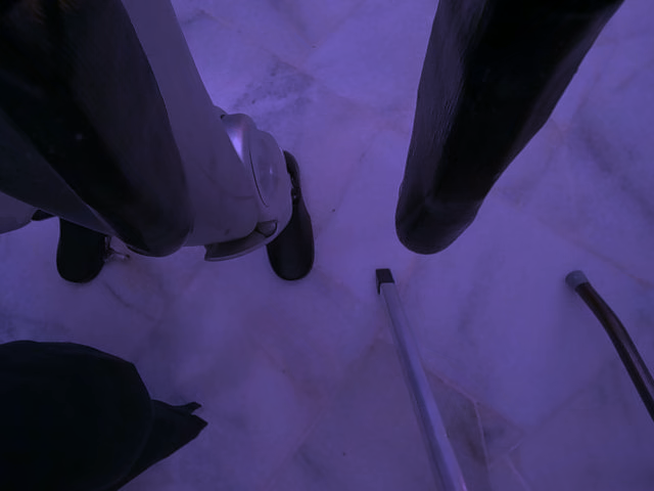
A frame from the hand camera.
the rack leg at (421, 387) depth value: 386 millimeters
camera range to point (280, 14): 668 millimeters
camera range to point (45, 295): 608 millimeters
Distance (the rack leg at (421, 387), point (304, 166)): 376 millimeters
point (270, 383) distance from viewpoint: 597 millimeters
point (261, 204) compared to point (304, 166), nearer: point (261, 204)
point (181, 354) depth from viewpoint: 600 millimeters
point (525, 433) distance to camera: 586 millimeters
